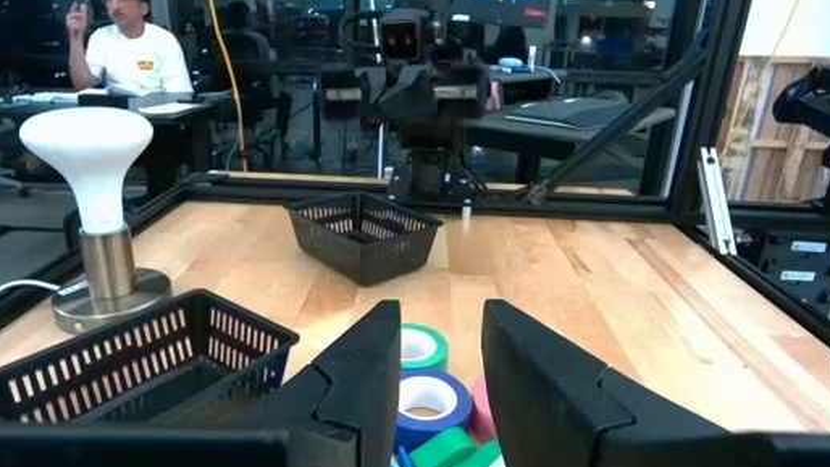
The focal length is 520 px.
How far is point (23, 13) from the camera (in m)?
3.24
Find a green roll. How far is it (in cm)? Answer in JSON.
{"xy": [423, 344], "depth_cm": 39.7}
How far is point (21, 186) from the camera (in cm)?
362.9
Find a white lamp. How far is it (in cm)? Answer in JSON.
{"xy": [86, 139], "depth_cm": 39.6}
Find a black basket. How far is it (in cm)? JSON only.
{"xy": [388, 248], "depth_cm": 54.1}
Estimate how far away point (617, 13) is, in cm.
317.4
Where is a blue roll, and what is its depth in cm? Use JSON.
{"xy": [435, 390], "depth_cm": 35.4}
